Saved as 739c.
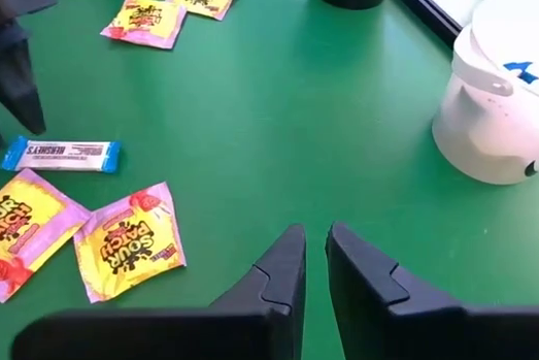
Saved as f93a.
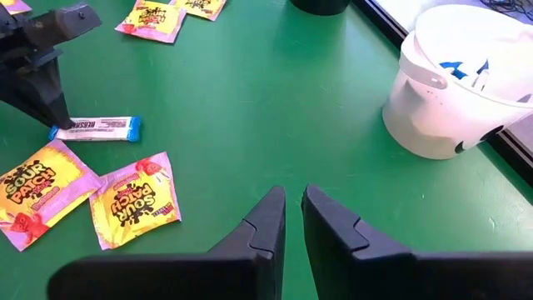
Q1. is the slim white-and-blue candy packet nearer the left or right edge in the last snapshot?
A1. left

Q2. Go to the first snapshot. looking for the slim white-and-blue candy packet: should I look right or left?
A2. left

